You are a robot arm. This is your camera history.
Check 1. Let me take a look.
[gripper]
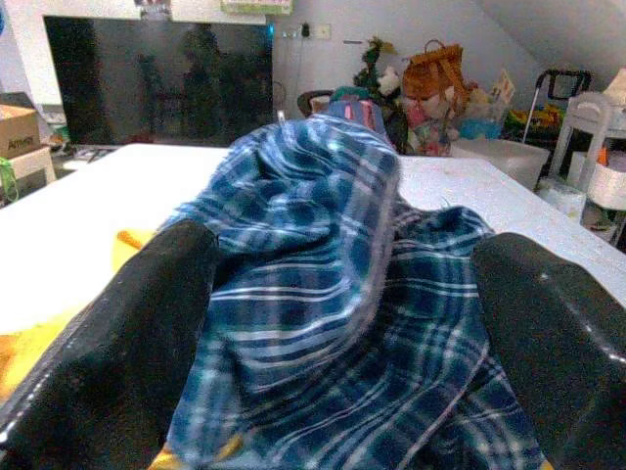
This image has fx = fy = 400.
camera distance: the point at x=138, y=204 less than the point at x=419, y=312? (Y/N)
N
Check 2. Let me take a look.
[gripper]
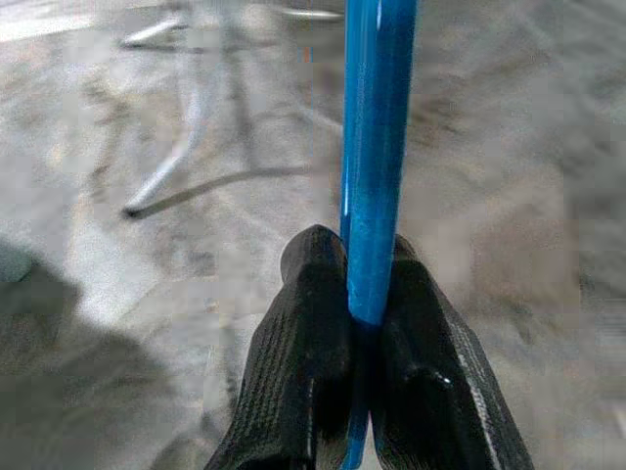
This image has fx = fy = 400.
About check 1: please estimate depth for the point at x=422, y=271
Around 157 mm.
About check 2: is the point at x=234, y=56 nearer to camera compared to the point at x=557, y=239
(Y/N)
N
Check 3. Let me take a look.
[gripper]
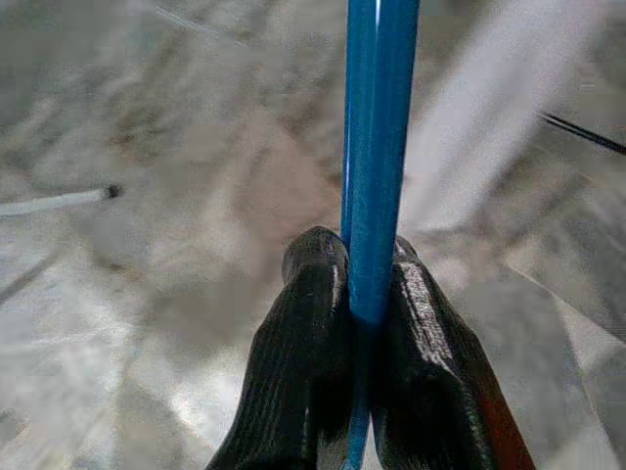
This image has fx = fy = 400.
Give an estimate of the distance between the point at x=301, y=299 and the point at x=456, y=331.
Looks like 25 mm.
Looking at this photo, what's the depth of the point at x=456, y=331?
It's about 62 mm away.
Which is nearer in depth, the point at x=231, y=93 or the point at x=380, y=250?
It looks like the point at x=380, y=250 is nearer.
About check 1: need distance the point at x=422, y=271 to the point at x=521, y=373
Close to 79 mm.
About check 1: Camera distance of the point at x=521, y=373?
Close to 79 mm.
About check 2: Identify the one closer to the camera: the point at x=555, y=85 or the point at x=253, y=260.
That would be the point at x=253, y=260.
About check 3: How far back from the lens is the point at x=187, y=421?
Looks like 692 mm.
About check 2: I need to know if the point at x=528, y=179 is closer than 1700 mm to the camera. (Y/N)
Y
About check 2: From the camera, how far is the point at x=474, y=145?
Depth: 905 mm.
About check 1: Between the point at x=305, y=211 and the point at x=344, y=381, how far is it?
Roughly 65 mm.
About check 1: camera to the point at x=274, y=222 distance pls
Around 158 mm.
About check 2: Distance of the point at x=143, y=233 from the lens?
About 829 mm.
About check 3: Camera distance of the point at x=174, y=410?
Roughly 696 mm.
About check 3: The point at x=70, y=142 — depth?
Somewhere near 902 mm.
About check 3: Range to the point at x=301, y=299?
The point at x=301, y=299 sits about 66 mm away.
